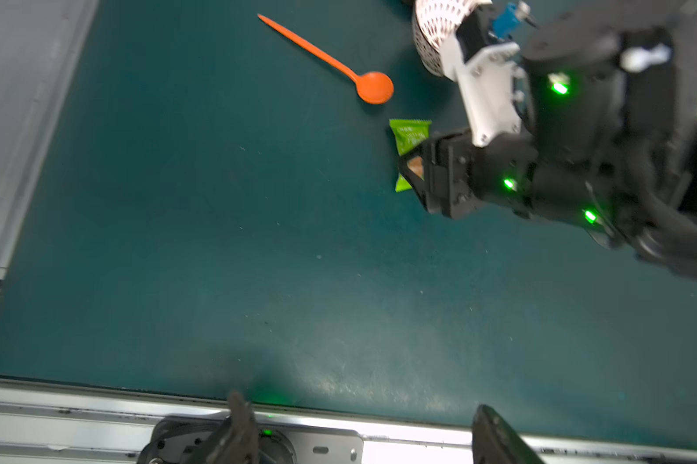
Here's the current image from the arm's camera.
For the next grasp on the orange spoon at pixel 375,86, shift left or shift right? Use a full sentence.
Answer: With respect to the fingers, the orange spoon at pixel 375,86 is located on the right.
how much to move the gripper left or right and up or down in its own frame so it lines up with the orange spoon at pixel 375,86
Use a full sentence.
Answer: The alignment correction needed for the orange spoon at pixel 375,86 in the end effector's frame is 1 centimeter to the right and 10 centimeters up.
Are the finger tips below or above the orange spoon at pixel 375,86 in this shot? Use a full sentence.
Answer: The finger tips appear below the orange spoon at pixel 375,86 in the shot.
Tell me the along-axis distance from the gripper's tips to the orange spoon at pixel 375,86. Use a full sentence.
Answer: In the gripper's forward direction, the gap from the tips to the orange spoon at pixel 375,86 measures 34 centimeters.
